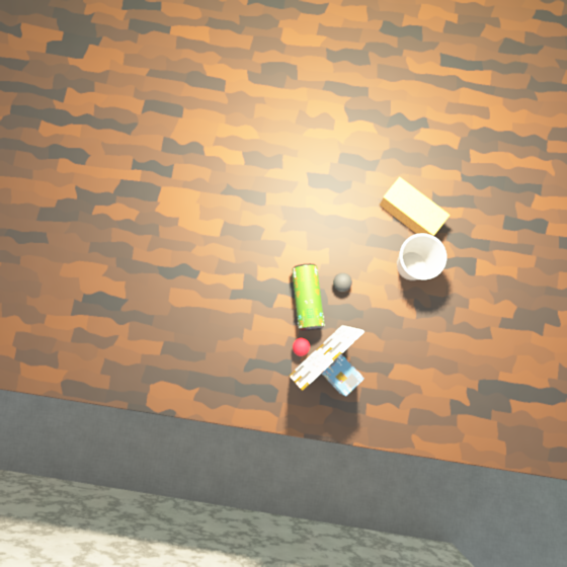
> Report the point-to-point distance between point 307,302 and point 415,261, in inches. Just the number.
10.1
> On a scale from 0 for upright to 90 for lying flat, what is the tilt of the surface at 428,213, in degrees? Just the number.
90
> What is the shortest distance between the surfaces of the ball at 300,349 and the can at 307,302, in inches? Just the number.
0.6
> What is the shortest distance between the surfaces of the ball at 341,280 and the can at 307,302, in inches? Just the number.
1.2
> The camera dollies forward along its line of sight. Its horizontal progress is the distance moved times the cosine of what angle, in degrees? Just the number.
81
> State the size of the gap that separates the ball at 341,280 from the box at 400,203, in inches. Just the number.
6.6
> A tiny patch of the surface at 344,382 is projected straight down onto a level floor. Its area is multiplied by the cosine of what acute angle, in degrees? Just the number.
1
